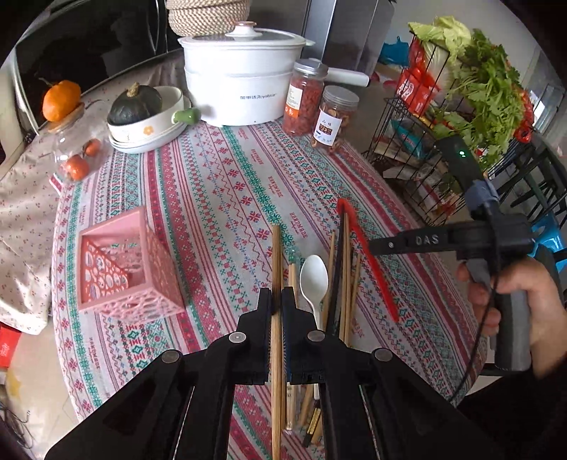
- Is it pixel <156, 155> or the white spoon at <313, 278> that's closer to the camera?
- Looking at pixel <156, 155> and the white spoon at <313, 278>, the camera sits closer to the white spoon at <313, 278>.
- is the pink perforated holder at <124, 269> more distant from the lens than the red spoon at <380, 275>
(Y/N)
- N
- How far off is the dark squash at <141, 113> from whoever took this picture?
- Looking through the camera, the dark squash at <141, 113> is about 10.5 in away.
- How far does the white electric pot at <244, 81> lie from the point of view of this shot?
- The white electric pot at <244, 81> appears at a camera distance of 11.2 in.
